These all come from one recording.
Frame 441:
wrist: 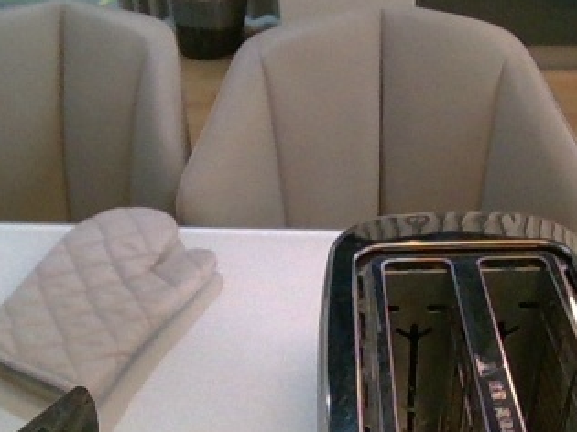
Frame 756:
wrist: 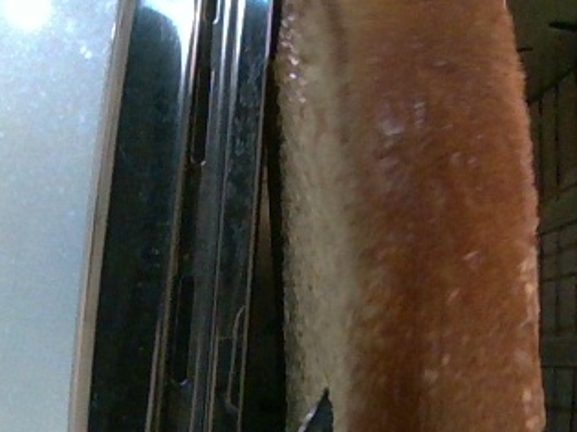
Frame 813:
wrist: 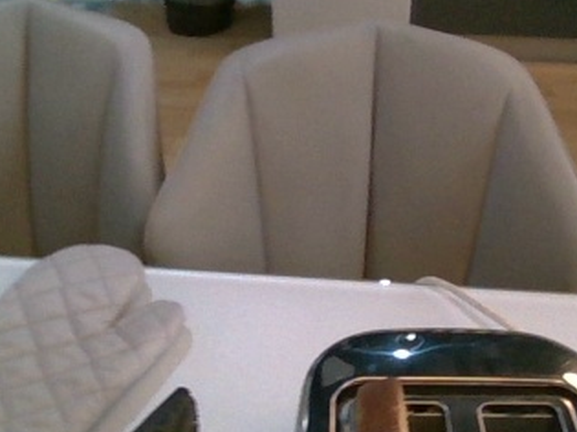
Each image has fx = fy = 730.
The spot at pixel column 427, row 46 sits 84.7 cm from the camera.
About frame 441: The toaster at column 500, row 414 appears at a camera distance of 30.4 cm.
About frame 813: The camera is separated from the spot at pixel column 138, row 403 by 59.0 cm.
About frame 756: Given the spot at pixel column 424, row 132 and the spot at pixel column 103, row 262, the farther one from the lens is the spot at pixel column 103, row 262.
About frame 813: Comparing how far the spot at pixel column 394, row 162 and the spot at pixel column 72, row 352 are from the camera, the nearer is the spot at pixel column 72, row 352.
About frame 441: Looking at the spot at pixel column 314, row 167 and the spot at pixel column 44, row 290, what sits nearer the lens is the spot at pixel column 44, row 290.
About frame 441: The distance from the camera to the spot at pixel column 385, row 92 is 92.7 cm.
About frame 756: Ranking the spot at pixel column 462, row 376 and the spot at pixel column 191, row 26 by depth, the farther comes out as the spot at pixel column 191, row 26.
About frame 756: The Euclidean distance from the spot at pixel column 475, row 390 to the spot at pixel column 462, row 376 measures 0.2 cm.
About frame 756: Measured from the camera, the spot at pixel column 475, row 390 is 6.2 cm away.
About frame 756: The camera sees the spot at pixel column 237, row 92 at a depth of 15.7 cm.
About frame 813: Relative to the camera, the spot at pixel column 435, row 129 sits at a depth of 84.6 cm.
